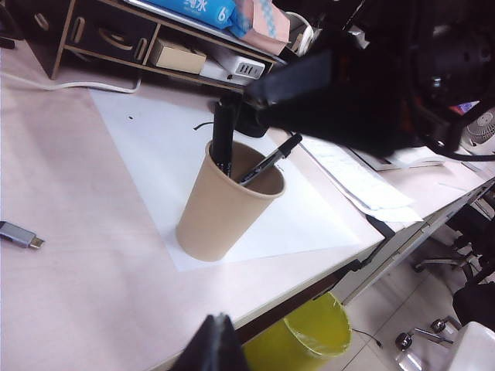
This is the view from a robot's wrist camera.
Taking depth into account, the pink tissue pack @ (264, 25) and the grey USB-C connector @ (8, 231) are 47.5 cm apart.
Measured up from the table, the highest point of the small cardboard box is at 7.4 cm.
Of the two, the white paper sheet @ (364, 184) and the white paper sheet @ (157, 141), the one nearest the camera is the white paper sheet @ (157, 141).
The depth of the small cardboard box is 49.8 cm.
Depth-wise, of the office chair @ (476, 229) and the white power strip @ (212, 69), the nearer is the white power strip.
